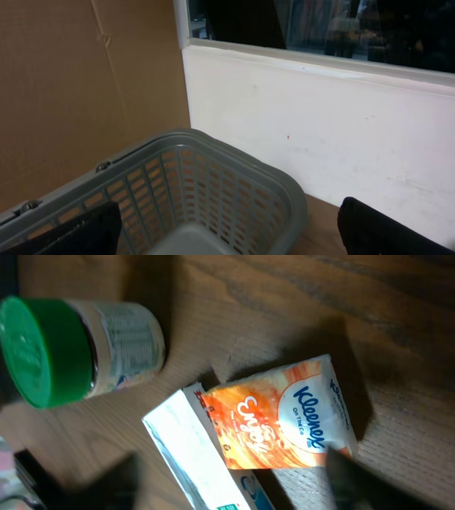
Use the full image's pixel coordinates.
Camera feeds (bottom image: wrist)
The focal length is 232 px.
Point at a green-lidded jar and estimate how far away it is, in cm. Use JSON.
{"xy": [64, 347], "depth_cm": 12.7}
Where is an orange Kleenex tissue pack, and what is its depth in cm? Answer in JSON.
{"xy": [285, 421], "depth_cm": 11.0}
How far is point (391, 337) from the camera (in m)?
0.105
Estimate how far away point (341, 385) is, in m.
0.122
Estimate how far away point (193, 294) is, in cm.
16.0
